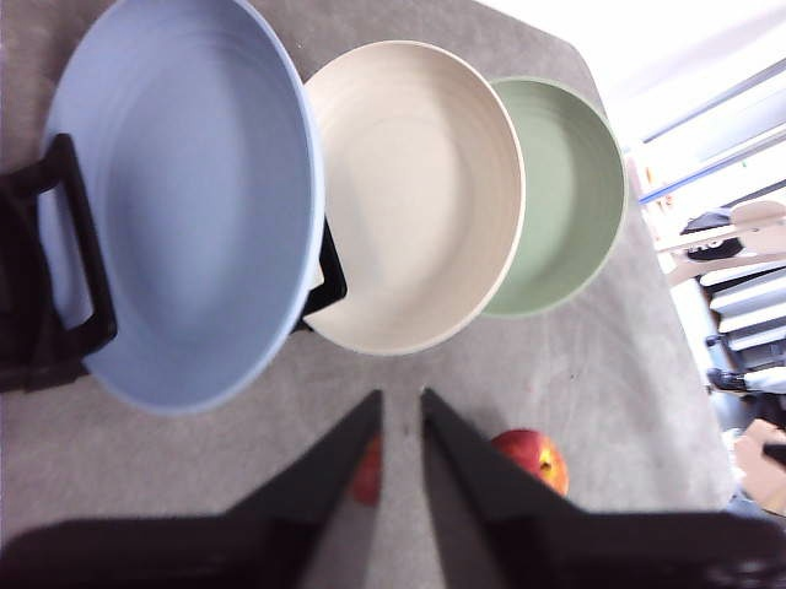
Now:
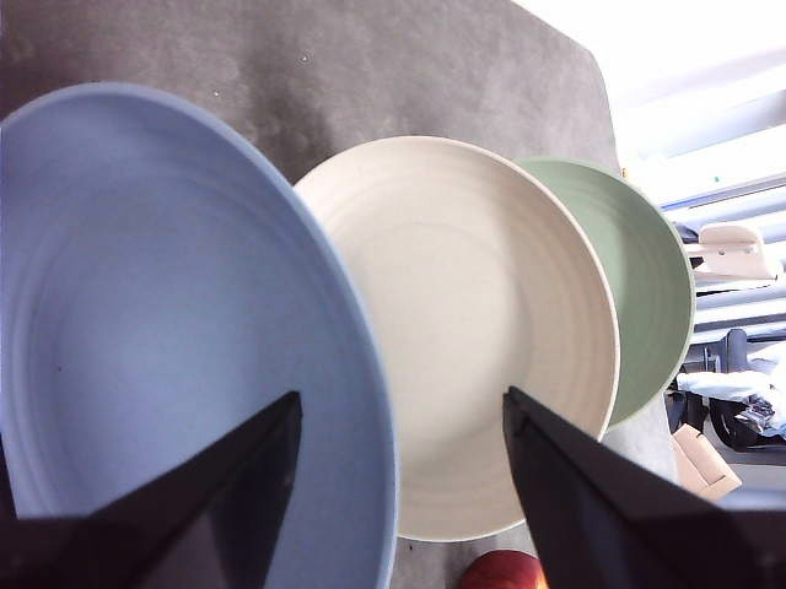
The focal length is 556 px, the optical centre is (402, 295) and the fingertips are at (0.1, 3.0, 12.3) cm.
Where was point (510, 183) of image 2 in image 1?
[447, 70]
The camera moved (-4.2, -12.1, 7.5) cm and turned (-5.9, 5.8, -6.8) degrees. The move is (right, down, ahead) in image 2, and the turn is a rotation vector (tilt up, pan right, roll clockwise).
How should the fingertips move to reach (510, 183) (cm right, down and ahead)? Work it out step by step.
Same point in image 1: (447, 70)
Lens distortion: small
With the camera's turn undone = (447, 70) rotated by (5.9, -5.8, 6.8) degrees = (422, 6)
Disparity in y = 6 - 183 = -177 px
Pixels from centre = 6 - 295 = -289 px
Depth = (focal length × move down - pixels from centre × move ahead) / disparity = (556 × (-12.1) - (-289) × 7.5) / (-177) = (-6727.6 - (-2167.5)) / (-177) = -4560.1 / (-177) = 25.8 cm
Right of the camera = (x - centre x) × depth / focal length = (510 - 402) × 25.8 / 556 = 5.0 cm
Down from the camera = (y - centre y) × depth / focal length = (183 - 295) × 25.8 / 556 = -5.2 cm
Offset = (right, down, depth) - fingertips = (5.0, -5.2, 25.8) - (0.1, 3.0, 12.3) = (4.9, -8.2, 13.5) cm
Between the fingers? no
